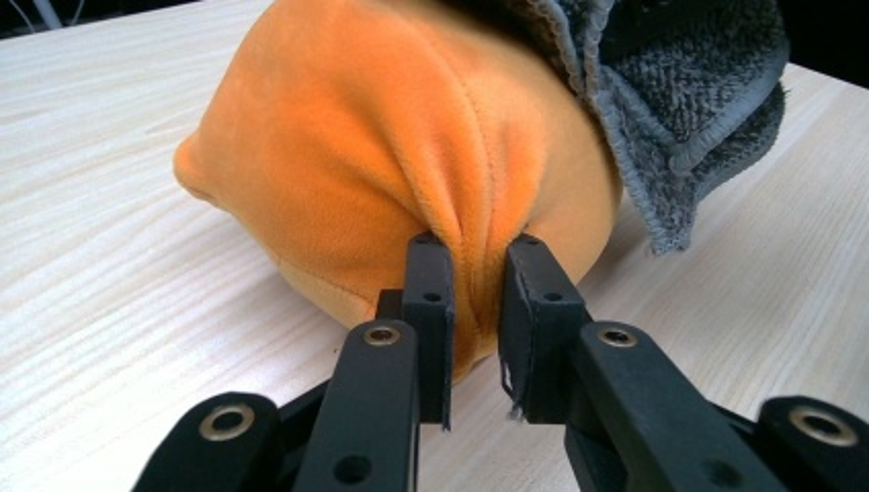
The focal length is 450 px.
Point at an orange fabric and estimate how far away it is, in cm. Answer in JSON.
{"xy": [394, 128], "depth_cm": 8.7}
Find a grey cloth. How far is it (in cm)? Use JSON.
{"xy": [685, 97], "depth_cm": 11.9}
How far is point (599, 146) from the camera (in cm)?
11.9
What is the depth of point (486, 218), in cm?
9.0
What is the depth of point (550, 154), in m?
0.095
